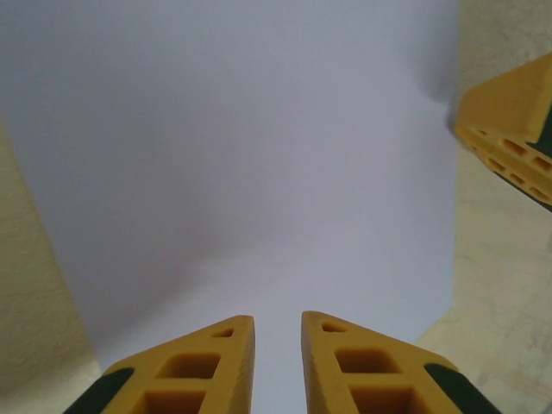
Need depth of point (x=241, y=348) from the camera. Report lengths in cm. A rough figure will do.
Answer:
roughly 7 cm
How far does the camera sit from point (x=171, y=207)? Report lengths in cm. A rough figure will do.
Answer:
roughly 10 cm
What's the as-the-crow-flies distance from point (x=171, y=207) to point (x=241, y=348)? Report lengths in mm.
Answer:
roughly 47 mm
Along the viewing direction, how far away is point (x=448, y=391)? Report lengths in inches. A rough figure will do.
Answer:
roughly 2 in
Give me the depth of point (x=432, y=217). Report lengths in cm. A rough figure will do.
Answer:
roughly 19 cm
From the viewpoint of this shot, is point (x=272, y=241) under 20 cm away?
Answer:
yes
